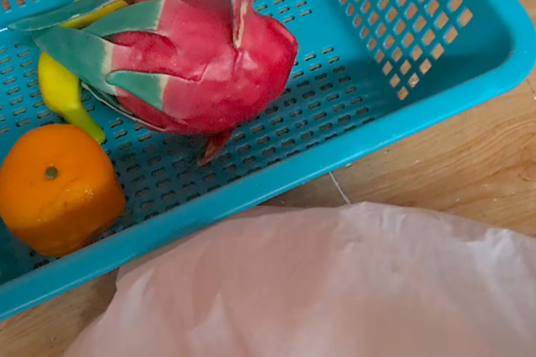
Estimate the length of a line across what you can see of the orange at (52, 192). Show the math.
Actual size ~ 6.7 cm
Edges: (9, 228), (104, 150)
Apparent size = sqrt((104 - 9)**2 + (228 - 150)**2) = 123 px
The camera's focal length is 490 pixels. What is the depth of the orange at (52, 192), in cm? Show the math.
Distance from the camera = focal length * actual size / apparent size = 490 * 6.7 / 123 = 26.7 cm
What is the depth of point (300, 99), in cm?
35.5
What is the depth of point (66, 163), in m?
0.283
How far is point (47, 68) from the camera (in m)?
0.326
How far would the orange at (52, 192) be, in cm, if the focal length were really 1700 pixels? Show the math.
Distance from the camera = focal length * actual size / apparent size = 1700 * 6.7 / 123 = 92.6 cm
